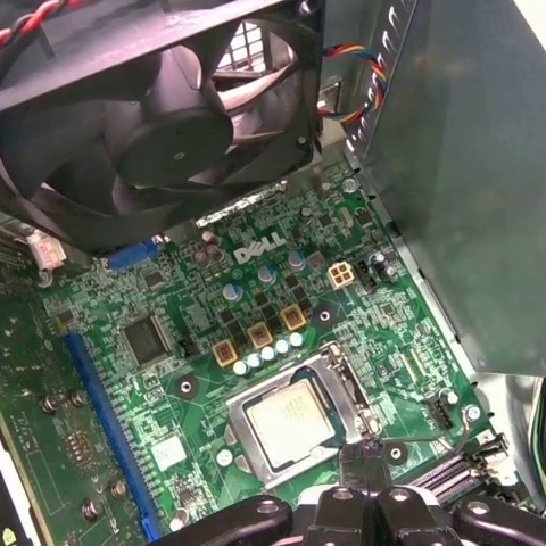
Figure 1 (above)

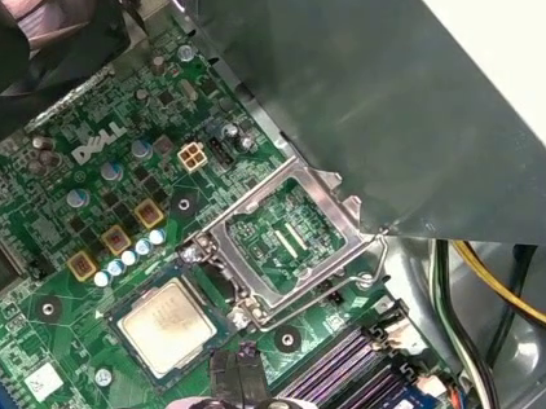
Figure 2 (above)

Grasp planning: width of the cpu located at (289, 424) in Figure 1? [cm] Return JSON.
{"estimate_cm": 3.3}
